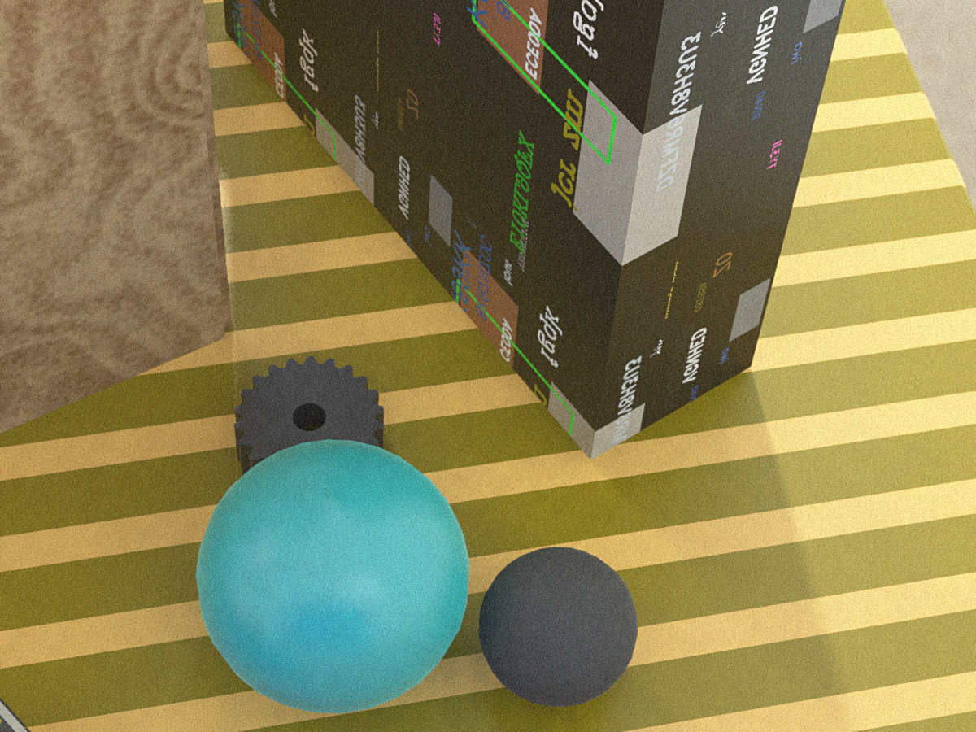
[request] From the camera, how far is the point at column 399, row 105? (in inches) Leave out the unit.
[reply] 22.6
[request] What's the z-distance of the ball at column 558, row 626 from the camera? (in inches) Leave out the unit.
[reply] 19.9
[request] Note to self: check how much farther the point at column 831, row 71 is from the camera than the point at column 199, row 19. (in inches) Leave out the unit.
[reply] 6.7
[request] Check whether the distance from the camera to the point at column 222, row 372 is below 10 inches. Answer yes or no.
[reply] no
